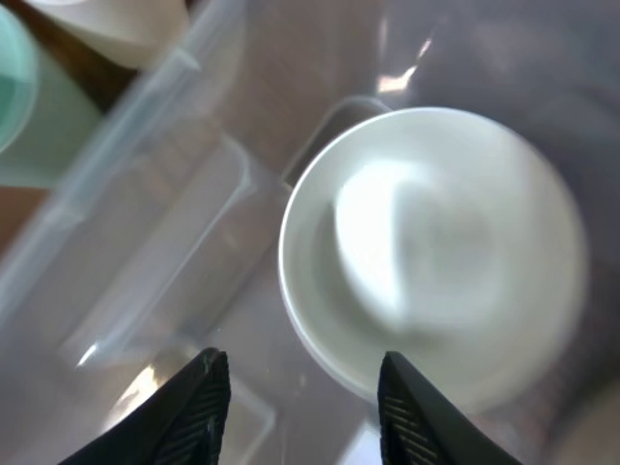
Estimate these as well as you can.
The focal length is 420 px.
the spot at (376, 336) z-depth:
19.8 centimeters
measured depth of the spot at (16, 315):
9.9 centimeters
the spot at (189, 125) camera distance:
11.3 centimeters
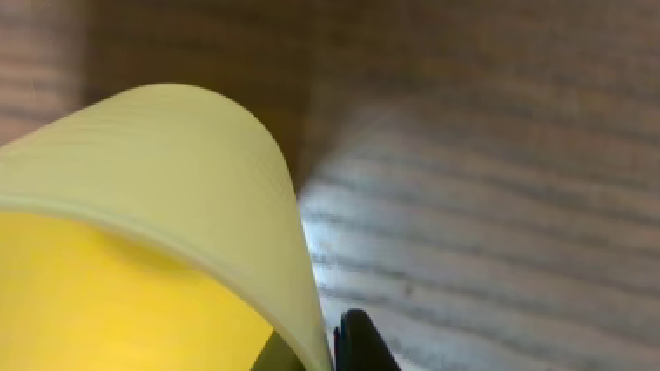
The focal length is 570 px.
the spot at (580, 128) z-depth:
14.6 centimeters
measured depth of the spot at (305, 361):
7.2 centimeters
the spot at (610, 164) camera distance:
14.9 centimeters
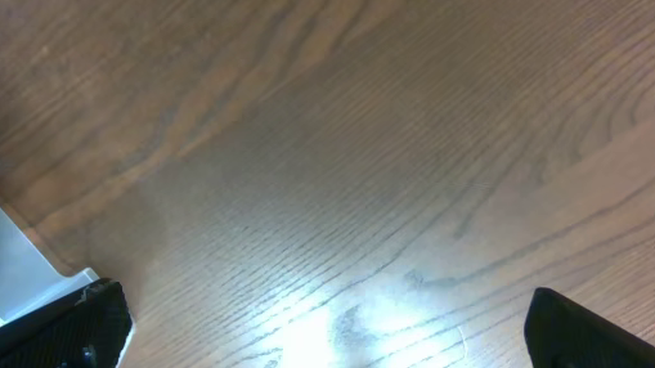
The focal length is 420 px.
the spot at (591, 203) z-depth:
34.2 centimeters
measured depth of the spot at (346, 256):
34.1 centimeters
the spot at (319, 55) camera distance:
30.5 centimeters
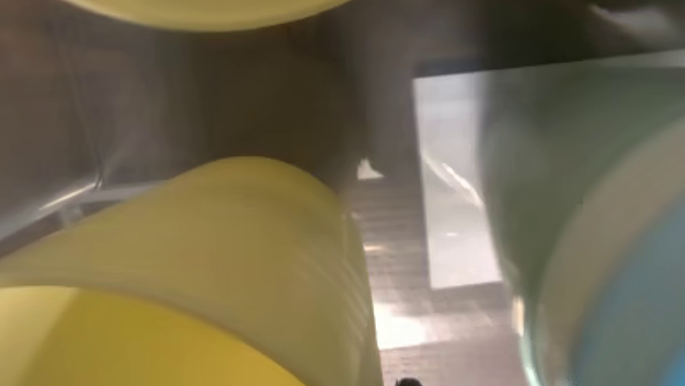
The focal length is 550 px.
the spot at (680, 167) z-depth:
7.1 centimeters
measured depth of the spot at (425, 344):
20.1 centimeters
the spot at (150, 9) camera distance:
10.1 centimeters
